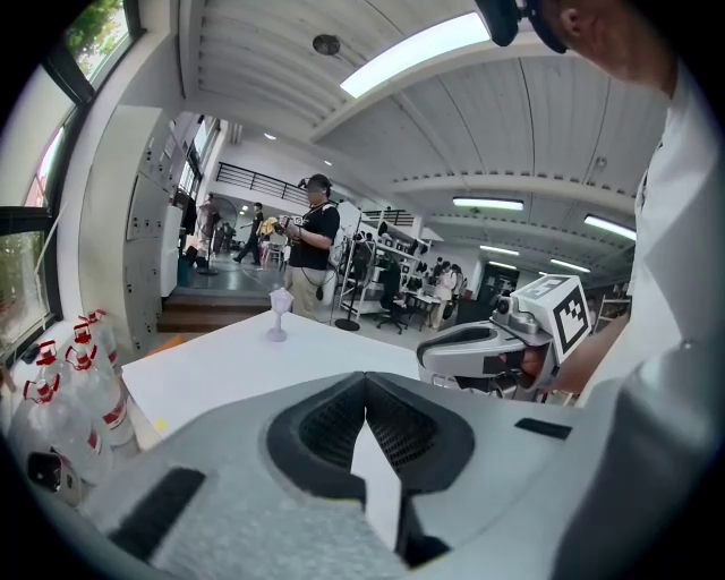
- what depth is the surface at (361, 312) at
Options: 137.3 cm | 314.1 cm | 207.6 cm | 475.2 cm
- 314.1 cm
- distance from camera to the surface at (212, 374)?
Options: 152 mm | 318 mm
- 318 mm
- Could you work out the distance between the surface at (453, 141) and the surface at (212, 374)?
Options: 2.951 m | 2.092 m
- 2.951 m
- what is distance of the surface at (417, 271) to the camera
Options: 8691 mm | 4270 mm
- 4270 mm
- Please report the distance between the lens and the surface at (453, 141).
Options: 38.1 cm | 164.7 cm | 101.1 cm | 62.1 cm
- 164.7 cm
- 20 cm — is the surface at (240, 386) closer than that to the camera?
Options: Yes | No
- No
